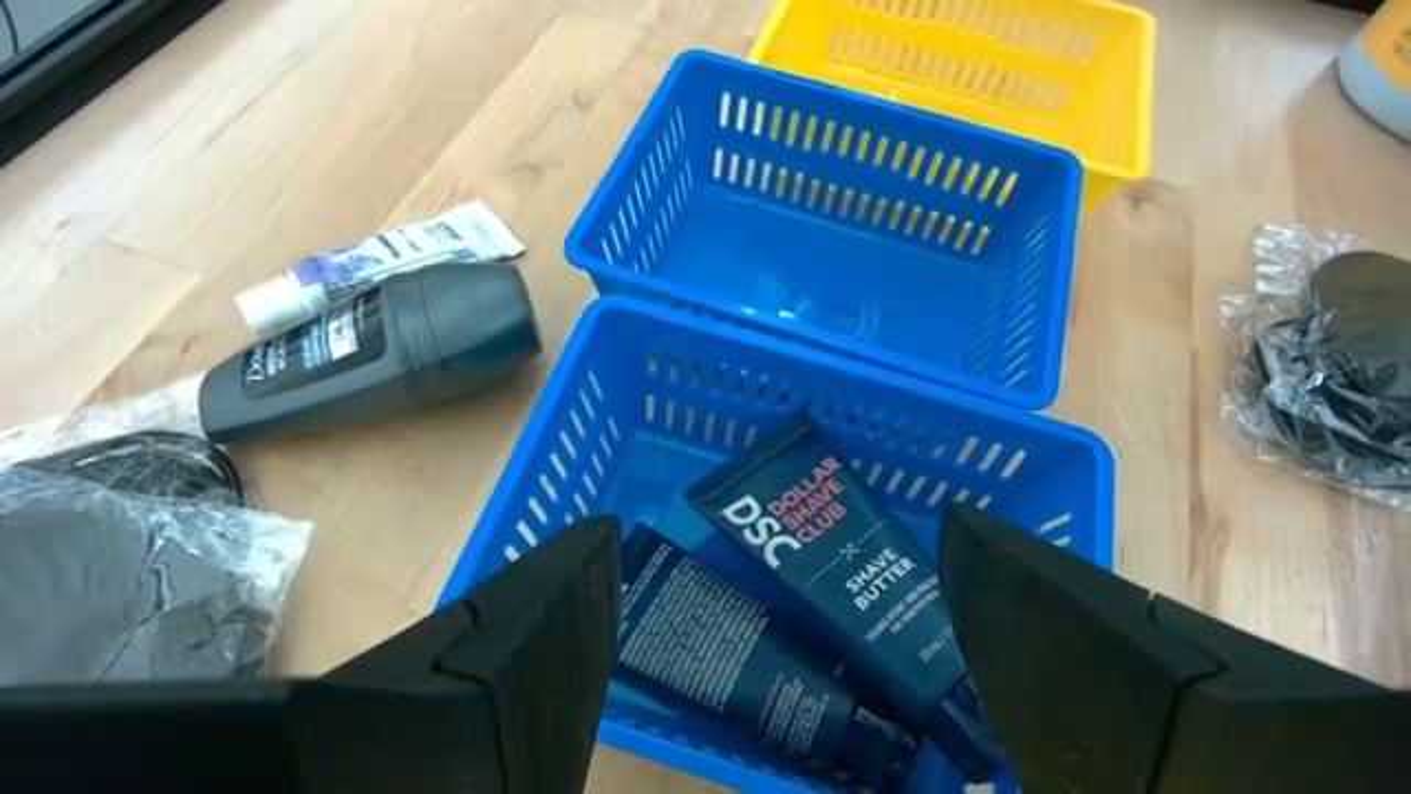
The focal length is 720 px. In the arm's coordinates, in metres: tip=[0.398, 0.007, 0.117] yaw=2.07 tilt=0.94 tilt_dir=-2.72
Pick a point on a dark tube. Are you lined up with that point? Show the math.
Dark tube: at (785, 499)
Spot straight below the gripper: (713, 676)
Error right in the picture ≈ 0.018 m
Error up in the picture ≈ 0.044 m
Picture right, in the arm's axes = (cos(yaw), sin(yaw)) = (cos(2.07), sin(2.07)) = (-0.479, 0.878)
Picture up, in the arm's axes = (-sin(yaw), cos(yaw)) = (-0.878, -0.479)
Move = error right × picture right + error up × picture up = 0.018 × (-0.479, 0.878) + 0.044 × (-0.878, -0.479) = (-0.047, -0.005) m
Target = tip + move = (0.398, 0.007) + (-0.047, -0.005) = (0.351, 0.002) m
Length of the move = √((-0.047)² + (-0.005)²) = 0.047 m
Lined up (within 0.02 m)? 0.047 ≥ 0.02, so no
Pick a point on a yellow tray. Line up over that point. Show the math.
Yellow tray: at (1030, 67)
Spot straight below the gripper: (713, 676)
Error right in the picture ≈ 0.150 m
Error up in the picture ≈ 0.273 m
Picture right, in the arm's axes = (cos(yaw), sin(yaw)) = (cos(2.07), sin(2.07)) = (-0.479, 0.878)
Picture up, in the arm's axes = (-sin(yaw), cos(yaw)) = (-0.878, -0.479)
Move = error right × picture right + error up × picture up = 0.150 × (-0.479, 0.878) + 0.273 × (-0.878, -0.479) = (-0.312, 0.001) m
Target = tip + move = (0.398, 0.007) + (-0.312, 0.001) = (0.086, 0.008) m
Length of the move = √((-0.312)² + 0.001²) = 0.312 m
Lined up before the move (within 0.02 m)? 0.312 ≥ 0.02, so no
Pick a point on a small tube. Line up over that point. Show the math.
Small tube: at (468, 239)
Spot straight below the gripper: (713, 676)
Error right in the picture ≈ -0.097 m
Error up in the picture ≈ 0.168 m
Picture right, in the arm's axes = (cos(yaw), sin(yaw)) = (cos(2.07), sin(2.07)) = (-0.479, 0.878)
Picture up, in the arm's axes = (-sin(yaw), cos(yaw)) = (-0.878, -0.479)
Move = error right × picture right + error up × picture up = -0.097 × (-0.479, 0.878) + 0.168 × (-0.878, -0.479) = (-0.101, -0.166) m
Target = tip + move = (0.398, 0.007) + (-0.101, -0.166) = (0.297, -0.159) m
Length of the move = √((-0.101)² + (-0.166)²) = 0.194 m
Lined up before the move (within 0.02 m)? 0.194 ≥ 0.02, so no
